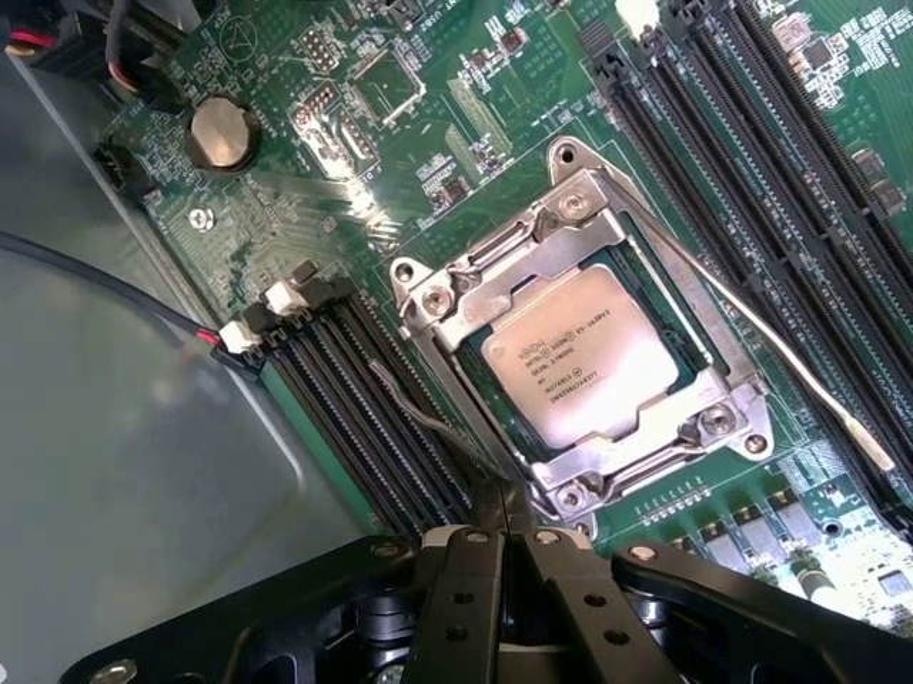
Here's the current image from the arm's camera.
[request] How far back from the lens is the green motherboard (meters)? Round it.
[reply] Around 0.17 metres
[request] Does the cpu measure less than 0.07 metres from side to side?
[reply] Yes
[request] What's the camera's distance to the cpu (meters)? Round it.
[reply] Around 0.15 metres
